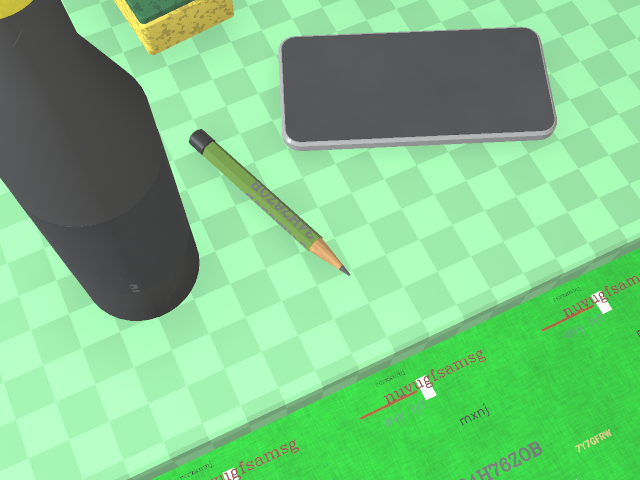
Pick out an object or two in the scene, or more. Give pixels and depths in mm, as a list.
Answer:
- pencil (264, 197): 421 mm

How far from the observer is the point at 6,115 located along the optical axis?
0.253 metres

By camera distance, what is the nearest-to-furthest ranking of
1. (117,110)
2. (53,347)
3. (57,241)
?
(117,110), (57,241), (53,347)

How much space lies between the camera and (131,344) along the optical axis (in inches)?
15.71

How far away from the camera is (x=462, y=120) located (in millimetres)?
443

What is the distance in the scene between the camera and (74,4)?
48.2cm

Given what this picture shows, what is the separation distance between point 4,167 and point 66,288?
0.482ft

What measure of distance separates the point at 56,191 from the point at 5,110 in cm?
3.4

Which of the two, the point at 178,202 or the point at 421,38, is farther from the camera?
the point at 421,38

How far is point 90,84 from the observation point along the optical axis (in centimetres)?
25.7

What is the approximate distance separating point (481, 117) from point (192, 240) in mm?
174

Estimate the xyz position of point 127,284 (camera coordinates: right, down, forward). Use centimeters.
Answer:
(-8.6, 2.0, 35.7)

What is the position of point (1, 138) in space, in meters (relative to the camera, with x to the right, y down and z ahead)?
(-0.104, -0.033, 0.263)

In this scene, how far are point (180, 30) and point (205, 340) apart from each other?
0.183 meters

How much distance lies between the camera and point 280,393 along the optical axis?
0.390 metres

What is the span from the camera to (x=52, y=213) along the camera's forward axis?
289 mm

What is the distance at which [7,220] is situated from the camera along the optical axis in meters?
0.425

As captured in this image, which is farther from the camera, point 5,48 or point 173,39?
point 173,39
